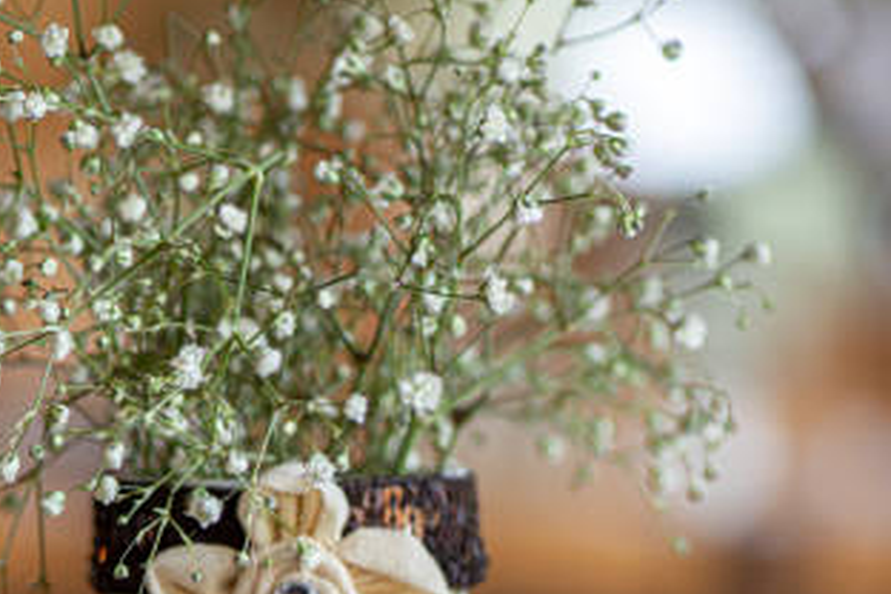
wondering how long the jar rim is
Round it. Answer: 0.07 m
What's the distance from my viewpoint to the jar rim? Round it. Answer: 0.65 m
